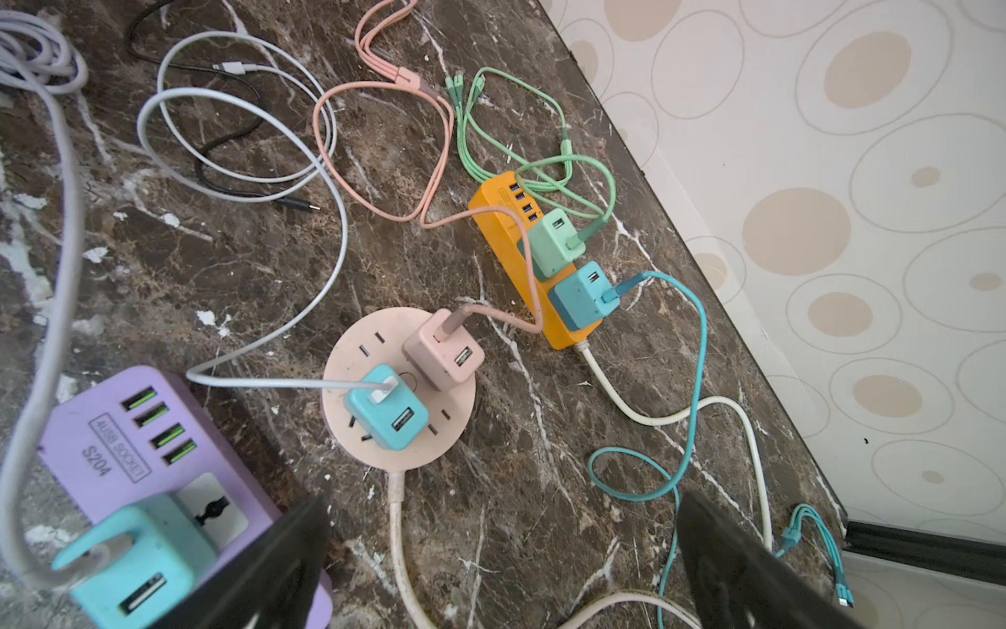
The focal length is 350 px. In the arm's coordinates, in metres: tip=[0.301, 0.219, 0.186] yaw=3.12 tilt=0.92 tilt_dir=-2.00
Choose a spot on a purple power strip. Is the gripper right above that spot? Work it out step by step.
Purple power strip: pixel (106, 464)
Spot straight below the gripper: (385, 475)
Offset right in the picture ~ -0.128 m
Offset up in the picture ~ 0.009 m
Picture right, in the arm's axes = (cos(yaw), sin(yaw)) = (cos(3.12), sin(3.12)) = (-1.000, 0.022)
Picture up, in the arm's axes = (-sin(yaw), cos(yaw)) = (-0.022, -1.000)
Move = offset right * picture right + offset up * picture up = -0.128 * (-1.000, 0.022) + 0.009 * (-0.022, -1.000) = (0.128, -0.012) m
Target = tip + move = (0.301, 0.219) + (0.128, -0.012) = (0.429, 0.207) m
Distance to move = sqrt(0.128**2 + (-0.012)**2) = 0.129 m
Lined up (within 0.02 m)? 0.129 >= 0.02, so no
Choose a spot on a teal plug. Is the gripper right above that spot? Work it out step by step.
Teal plug: pixel (578, 295)
Spot straight below the gripper: (385, 475)
Offset right in the picture ~ 0.125 m
Offset up in the picture ~ 0.121 m
Picture right, in the arm's axes = (cos(yaw), sin(yaw)) = (cos(3.12), sin(3.12)) = (-1.000, 0.022)
Picture up, in the arm's axes = (-sin(yaw), cos(yaw)) = (-0.022, -1.000)
Move = offset right * picture right + offset up * picture up = 0.125 * (-1.000, 0.022) + 0.121 * (-0.022, -1.000) = (-0.128, -0.118) m
Target = tip + move = (0.301, 0.219) + (-0.128, -0.118) = (0.173, 0.101) m
Distance to move = sqrt((-0.128)**2 + (-0.118)**2) = 0.174 m
Lined up (within 0.02 m)? 0.174 >= 0.02, so no
